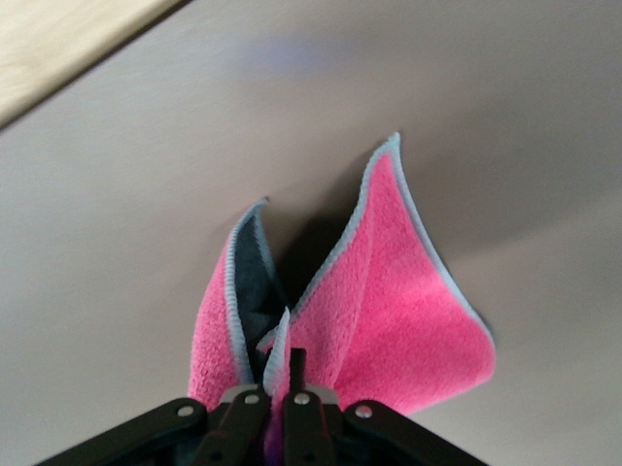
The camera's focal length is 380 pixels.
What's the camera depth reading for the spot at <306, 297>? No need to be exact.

About 19 centimeters.

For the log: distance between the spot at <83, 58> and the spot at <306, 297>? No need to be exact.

About 15 centimeters.

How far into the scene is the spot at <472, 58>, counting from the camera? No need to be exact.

About 17 centimeters.

